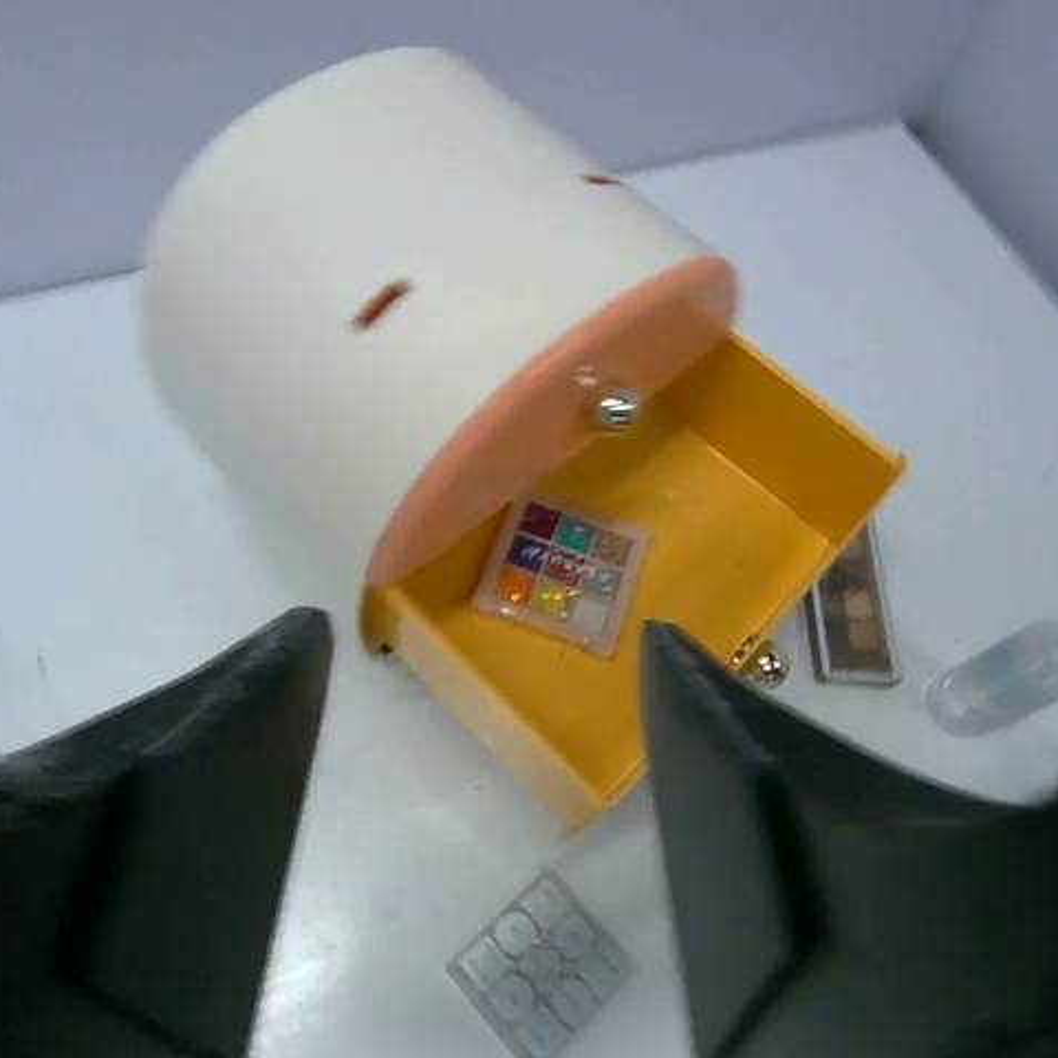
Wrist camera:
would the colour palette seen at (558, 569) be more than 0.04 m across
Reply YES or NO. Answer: YES
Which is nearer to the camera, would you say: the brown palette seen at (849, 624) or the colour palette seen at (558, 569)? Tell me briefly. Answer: The closer one is the colour palette.
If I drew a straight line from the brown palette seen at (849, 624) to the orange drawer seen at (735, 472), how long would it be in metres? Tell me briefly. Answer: Somewhere around 0.148 m.
